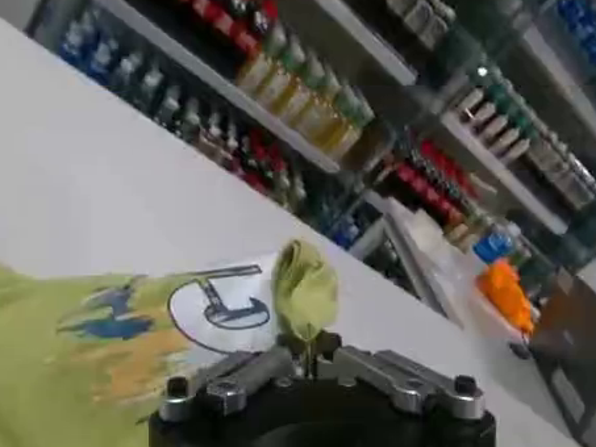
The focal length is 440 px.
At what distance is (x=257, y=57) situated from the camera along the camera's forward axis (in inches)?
48.40

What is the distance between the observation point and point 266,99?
1.291 metres

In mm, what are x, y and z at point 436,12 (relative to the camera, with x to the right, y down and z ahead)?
(398, -611, 1280)

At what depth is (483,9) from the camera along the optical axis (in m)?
1.271

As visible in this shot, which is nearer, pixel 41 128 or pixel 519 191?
pixel 41 128

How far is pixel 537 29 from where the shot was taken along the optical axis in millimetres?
1305

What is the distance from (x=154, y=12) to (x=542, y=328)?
4.274 ft

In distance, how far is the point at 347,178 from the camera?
4.598ft

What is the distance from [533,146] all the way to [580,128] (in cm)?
34.6

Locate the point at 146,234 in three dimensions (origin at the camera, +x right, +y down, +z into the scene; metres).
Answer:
(-0.137, 0.010, 0.388)

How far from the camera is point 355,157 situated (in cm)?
141.1

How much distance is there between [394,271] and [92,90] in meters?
1.349

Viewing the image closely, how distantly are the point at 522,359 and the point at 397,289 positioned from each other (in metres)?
0.514

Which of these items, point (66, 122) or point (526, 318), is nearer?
point (66, 122)

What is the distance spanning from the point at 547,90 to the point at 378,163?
2.617 ft

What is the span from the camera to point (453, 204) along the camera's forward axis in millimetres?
1634

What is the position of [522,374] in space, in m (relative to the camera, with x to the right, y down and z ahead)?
(0.494, 0.331, 0.961)

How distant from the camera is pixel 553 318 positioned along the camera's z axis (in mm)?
1095

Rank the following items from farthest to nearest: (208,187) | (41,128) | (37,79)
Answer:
(208,187) → (37,79) → (41,128)

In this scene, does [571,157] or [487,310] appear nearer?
[487,310]

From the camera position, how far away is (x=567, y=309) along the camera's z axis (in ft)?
3.417

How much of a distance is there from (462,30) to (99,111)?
1160mm

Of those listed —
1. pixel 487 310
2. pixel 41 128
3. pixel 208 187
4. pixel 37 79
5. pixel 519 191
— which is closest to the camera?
pixel 41 128
